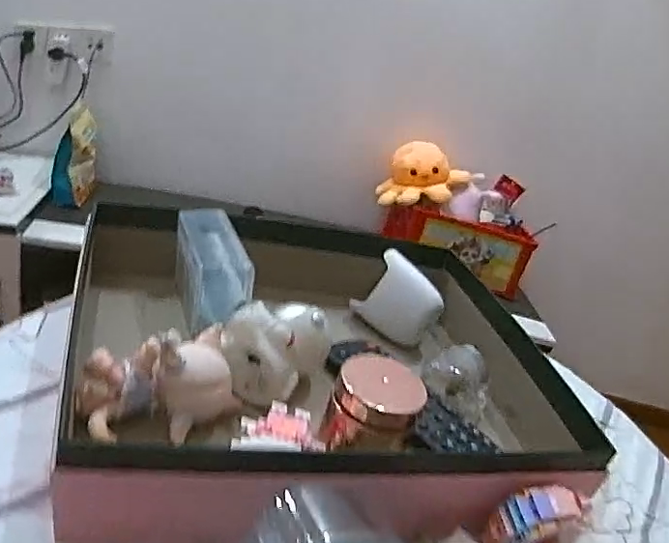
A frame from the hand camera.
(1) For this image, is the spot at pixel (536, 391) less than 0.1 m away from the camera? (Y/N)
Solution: N
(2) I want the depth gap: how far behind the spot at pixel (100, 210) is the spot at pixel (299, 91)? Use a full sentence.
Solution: The depth gap between the spot at pixel (100, 210) and the farther spot at pixel (299, 91) is 1.00 m.
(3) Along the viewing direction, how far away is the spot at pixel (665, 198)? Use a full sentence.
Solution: The distance from the camera to the spot at pixel (665, 198) is 1.59 m.
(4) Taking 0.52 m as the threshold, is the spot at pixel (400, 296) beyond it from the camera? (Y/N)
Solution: N
